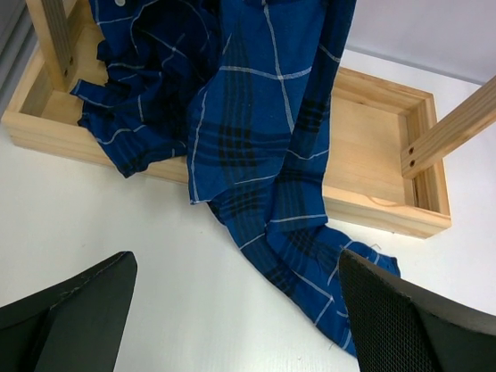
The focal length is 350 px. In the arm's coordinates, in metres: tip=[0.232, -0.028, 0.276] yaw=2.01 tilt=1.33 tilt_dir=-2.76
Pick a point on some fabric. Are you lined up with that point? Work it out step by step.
Fabric: pixel (225, 85)
Spot straight below the gripper: (181, 334)
Offset right in the image ≈ 0.007 m
Offset up in the image ≈ 0.168 m
Image right, in the arm's axes = (cos(yaw), sin(yaw)) = (cos(2.01), sin(2.01)) = (-0.425, 0.905)
Image up, in the arm's axes = (-sin(yaw), cos(yaw)) = (-0.905, -0.425)
Move = offset right · image right + offset up · image up = 0.007 · (-0.425, 0.905) + 0.168 · (-0.905, -0.425) = (-0.155, -0.065) m
New position = tip + move = (0.232, -0.028) + (-0.155, -0.065) = (0.077, -0.093) m
Distance to move = √((-0.155)² + (-0.065)²) = 0.168 m
Lined up (within 0.02 m)? 0.168 ≥ 0.02, so no
